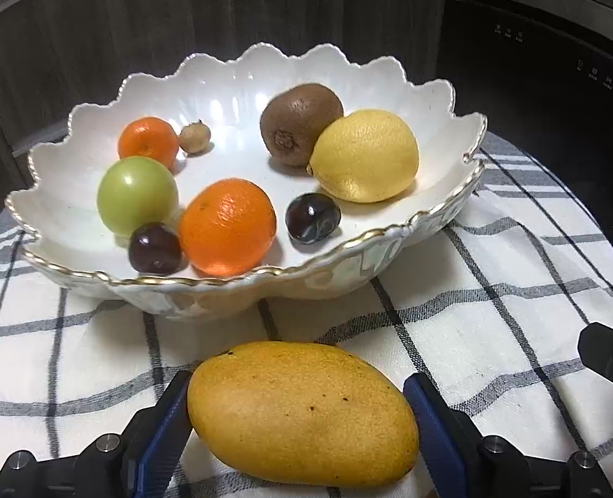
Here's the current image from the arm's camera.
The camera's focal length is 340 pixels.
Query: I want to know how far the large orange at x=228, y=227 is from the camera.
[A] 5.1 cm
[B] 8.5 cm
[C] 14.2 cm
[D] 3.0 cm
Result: C
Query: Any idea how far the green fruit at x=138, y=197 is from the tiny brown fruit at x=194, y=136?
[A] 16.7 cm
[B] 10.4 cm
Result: B
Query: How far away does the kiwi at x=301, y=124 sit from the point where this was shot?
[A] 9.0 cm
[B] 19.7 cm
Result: B
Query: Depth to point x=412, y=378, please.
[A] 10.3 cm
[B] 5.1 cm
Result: A
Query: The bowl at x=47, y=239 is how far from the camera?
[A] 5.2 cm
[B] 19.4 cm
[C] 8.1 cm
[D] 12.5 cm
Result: D
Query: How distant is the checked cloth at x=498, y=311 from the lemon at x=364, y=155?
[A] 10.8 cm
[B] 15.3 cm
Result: A
